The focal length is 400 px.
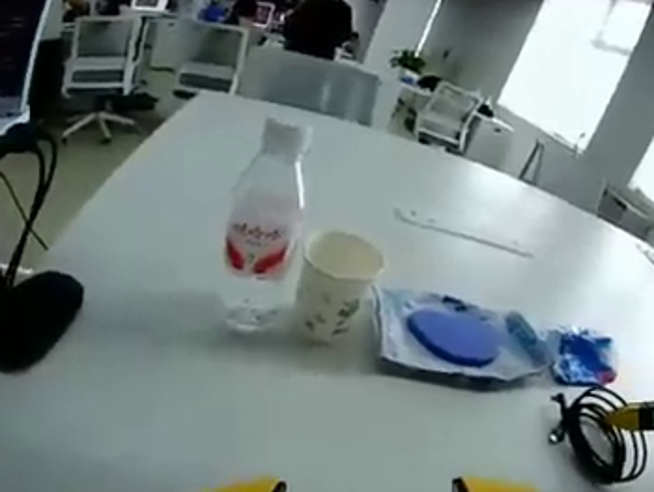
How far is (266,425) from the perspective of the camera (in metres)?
0.253

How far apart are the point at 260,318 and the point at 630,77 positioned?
3576 mm

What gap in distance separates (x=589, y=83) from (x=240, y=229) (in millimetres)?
3938

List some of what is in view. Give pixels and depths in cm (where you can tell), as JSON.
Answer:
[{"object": "plastic bag", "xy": [456, 332], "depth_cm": 38.1}, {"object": "blue packet", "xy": [580, 356], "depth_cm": 42.3}, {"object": "white table", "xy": [135, 406], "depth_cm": 23.4}, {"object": "clear water bottle", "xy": [262, 229]}, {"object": "thin pale strip", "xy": [462, 232], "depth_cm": 65.4}, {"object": "black cable coil", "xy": [602, 431]}]

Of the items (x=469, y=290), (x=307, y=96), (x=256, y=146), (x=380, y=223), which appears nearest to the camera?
(x=469, y=290)

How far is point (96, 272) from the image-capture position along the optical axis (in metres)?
0.332

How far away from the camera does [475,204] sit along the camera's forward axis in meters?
0.819

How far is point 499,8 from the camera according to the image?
4.390 meters

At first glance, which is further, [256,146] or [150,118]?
[150,118]

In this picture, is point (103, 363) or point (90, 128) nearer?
point (103, 363)

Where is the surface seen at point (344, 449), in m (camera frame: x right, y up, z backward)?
(0.010, -0.143, -0.252)

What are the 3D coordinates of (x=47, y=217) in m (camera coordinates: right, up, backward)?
(-1.368, 0.196, -1.578)

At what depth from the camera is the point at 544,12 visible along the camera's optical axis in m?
3.566

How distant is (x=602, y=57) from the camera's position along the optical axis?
2.748 metres

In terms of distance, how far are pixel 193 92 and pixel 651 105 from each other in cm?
335.8

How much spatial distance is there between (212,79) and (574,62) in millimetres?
3334

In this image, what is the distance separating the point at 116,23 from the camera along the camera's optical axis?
6.723 ft

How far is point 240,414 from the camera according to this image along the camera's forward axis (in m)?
0.256
